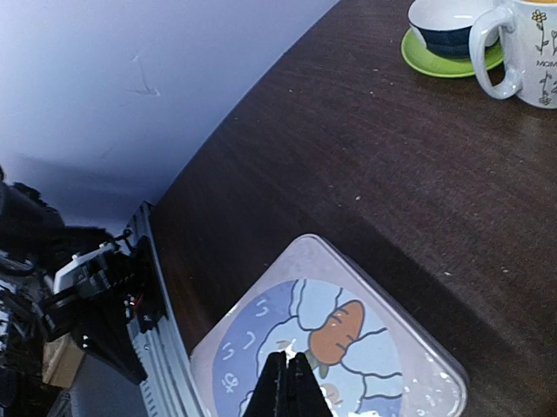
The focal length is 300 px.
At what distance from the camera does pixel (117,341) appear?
Approximately 0.210 meters.
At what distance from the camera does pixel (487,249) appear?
Approximately 0.196 meters.
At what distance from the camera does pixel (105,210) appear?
Approximately 0.571 meters.
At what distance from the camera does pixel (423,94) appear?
Approximately 0.298 meters.
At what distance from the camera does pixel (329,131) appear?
Approximately 0.363 meters.
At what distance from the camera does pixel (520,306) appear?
Approximately 0.161 meters.
